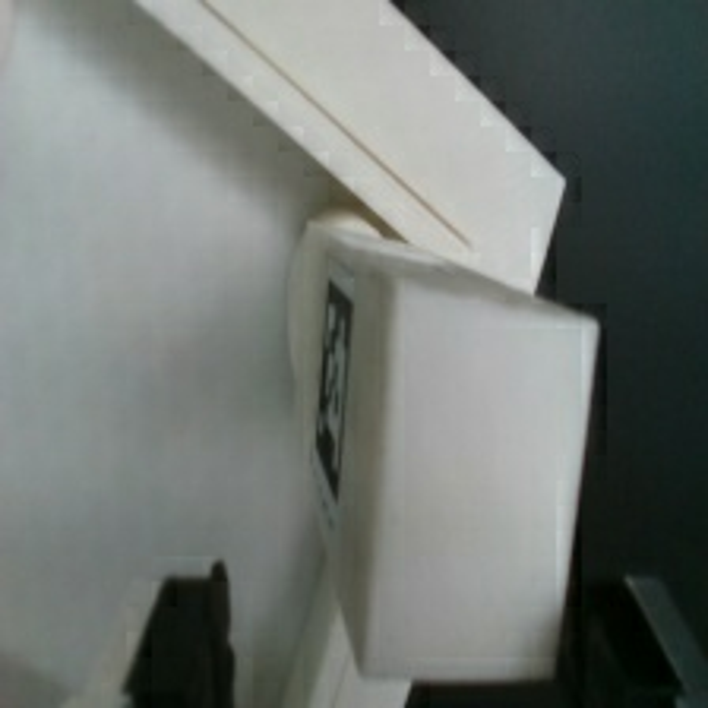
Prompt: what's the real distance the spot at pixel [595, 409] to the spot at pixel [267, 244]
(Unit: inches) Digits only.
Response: 4.8

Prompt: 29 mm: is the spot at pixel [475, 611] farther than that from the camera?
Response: yes

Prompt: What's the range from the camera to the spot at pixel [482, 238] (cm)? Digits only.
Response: 13.6

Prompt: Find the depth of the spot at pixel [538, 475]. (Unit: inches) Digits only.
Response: 2.8

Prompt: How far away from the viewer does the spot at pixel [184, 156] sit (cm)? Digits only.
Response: 14.7

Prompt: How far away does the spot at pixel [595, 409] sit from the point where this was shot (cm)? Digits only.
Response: 18.2

